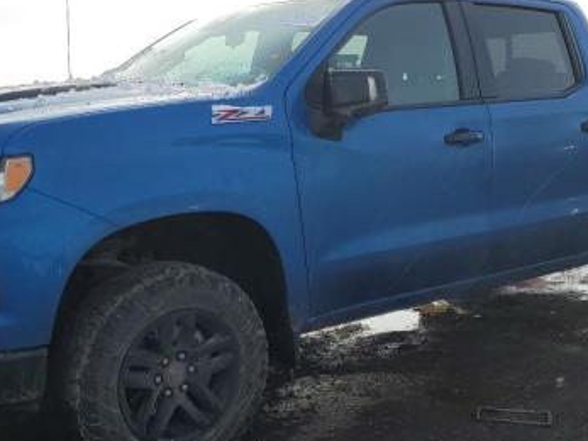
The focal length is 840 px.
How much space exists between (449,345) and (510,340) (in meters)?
0.41

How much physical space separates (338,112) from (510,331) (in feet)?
8.60

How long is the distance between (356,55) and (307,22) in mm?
265

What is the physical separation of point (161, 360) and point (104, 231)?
0.56 metres

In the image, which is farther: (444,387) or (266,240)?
(444,387)

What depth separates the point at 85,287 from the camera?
3.22 meters

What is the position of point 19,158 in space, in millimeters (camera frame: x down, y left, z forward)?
(-207, 920, 2814)

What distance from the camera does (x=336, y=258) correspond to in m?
3.60

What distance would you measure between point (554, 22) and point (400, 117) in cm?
164

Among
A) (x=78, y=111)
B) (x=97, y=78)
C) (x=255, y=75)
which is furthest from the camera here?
(x=97, y=78)

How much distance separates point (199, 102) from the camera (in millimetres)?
3217

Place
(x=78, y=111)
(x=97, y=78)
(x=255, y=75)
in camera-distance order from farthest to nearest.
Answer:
(x=97, y=78)
(x=255, y=75)
(x=78, y=111)

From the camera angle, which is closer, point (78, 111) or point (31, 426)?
point (78, 111)

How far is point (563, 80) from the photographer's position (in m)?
4.70

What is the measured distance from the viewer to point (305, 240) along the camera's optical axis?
348 cm

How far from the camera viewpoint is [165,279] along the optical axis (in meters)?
3.15

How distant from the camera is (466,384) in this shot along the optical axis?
444 cm

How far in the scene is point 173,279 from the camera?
317 cm

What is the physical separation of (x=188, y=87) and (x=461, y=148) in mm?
1315

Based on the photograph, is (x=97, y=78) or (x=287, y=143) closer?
(x=287, y=143)

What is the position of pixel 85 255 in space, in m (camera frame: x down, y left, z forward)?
(0.13, 0.77, 3.08)

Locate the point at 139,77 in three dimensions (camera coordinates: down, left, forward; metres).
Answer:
(-0.71, 0.77, 4.19)

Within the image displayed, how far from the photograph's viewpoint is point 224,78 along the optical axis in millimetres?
3732
